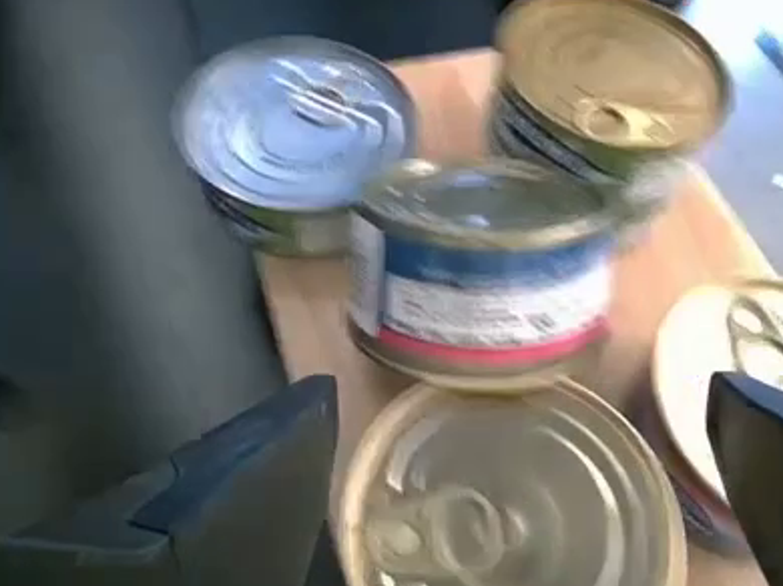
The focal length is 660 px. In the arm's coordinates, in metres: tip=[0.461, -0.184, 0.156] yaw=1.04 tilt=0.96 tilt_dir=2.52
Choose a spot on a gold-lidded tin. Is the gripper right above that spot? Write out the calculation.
Gold-lidded tin: at (607, 75)
Going straight down, the gripper lands at: (476, 513)
Error right in the image ≈ 0.044 m
Error up in the image ≈ 0.146 m
Image right, in the arm's axes = (cos(yaw), sin(yaw)) = (cos(1.04), sin(1.04)) = (0.506, 0.862)
Image up, in the arm's axes = (-sin(yaw), cos(yaw)) = (-0.862, 0.506)
Move = error right × image right + error up × image up = 0.044 × (0.506, 0.862) + 0.146 × (-0.862, 0.506) = (-0.104, 0.112) m
Goal = tip + move = (0.461, -0.184) + (-0.104, 0.112) = (0.357, -0.072) m
Distance to move = √((-0.104)² + 0.112²) = 0.153 m
Lined up (within 0.02 m)? 0.153 ≥ 0.02, so no
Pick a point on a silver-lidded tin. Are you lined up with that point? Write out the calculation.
Silver-lidded tin: at (294, 127)
Going straight down, the gripper lands at: (476, 513)
Error right in the image ≈ -0.067 m
Error up in the image ≈ 0.138 m
Image right, in the arm's axes = (cos(yaw), sin(yaw)) = (cos(1.04), sin(1.04)) = (0.506, 0.862)
Image up, in the arm's axes = (-sin(yaw), cos(yaw)) = (-0.862, 0.506)
Move = error right × image right + error up × image up = -0.067 × (0.506, 0.862) + 0.138 × (-0.862, 0.506) = (-0.153, 0.012) m
Goal = tip + move = (0.461, -0.184) + (-0.153, 0.012) = (0.308, -0.172) m
Distance to move = √((-0.153)² + 0.012²) = 0.153 m
Lined up (within 0.02 m)? 0.153 ≥ 0.02, so no
